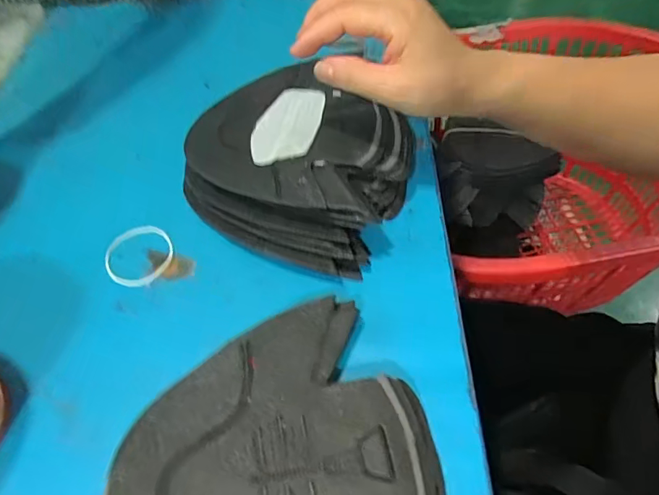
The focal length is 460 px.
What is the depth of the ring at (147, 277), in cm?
36.8
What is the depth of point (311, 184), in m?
0.356
